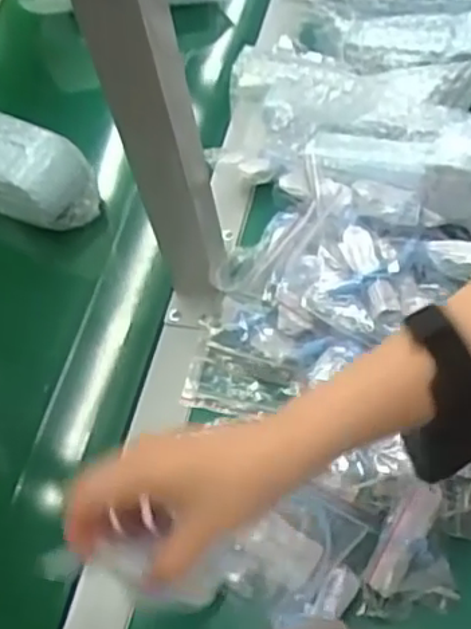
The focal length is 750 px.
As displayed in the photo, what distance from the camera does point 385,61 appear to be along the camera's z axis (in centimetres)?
66.9

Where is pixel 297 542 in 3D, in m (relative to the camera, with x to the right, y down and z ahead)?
(0.040, 0.147, 0.479)

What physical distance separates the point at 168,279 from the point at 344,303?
0.443ft

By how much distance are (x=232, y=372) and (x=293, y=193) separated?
0.17 metres

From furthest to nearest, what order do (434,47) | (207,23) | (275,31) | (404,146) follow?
(207,23) > (275,31) > (434,47) > (404,146)

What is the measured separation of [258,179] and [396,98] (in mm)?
131

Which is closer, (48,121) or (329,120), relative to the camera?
(329,120)

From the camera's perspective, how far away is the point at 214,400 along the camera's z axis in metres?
0.55

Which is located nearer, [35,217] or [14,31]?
[35,217]

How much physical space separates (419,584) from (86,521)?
0.696ft

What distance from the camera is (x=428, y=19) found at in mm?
669

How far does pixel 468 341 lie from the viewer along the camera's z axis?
36.3cm

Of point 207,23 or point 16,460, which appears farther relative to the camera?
point 207,23

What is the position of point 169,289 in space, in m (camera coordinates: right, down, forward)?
(-0.051, -0.019, 0.586)

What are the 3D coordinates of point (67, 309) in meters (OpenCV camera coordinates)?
(-0.191, -0.005, 0.873)

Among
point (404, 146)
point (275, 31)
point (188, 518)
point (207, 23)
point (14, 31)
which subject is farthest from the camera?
point (14, 31)

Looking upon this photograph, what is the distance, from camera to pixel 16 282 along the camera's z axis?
2.771ft

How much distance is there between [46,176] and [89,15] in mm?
229

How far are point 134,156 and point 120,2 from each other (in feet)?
0.36

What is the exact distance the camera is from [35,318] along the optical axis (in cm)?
88.0

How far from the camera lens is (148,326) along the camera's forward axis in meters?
0.58

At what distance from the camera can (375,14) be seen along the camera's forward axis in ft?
2.26

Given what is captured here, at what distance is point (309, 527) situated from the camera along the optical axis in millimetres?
481
